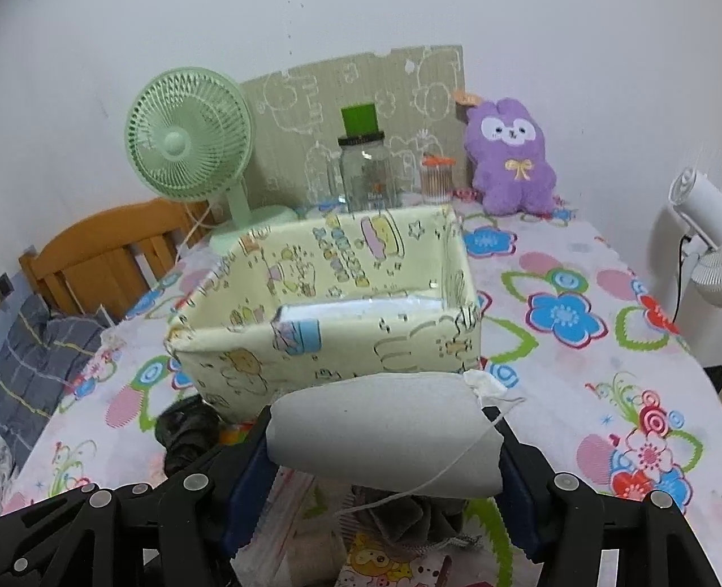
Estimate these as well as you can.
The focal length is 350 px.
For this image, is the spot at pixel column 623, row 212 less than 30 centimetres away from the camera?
no
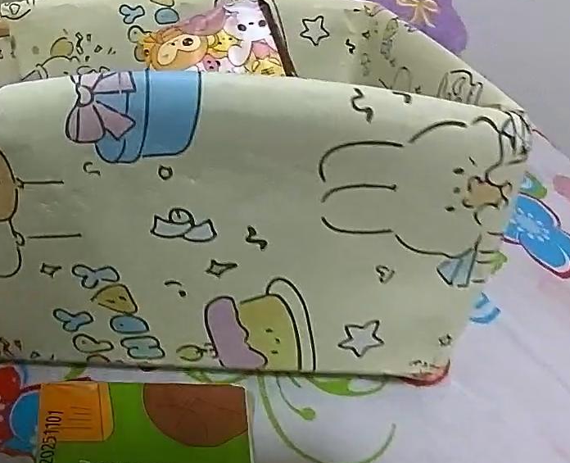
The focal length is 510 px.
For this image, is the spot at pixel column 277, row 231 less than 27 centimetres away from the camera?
yes
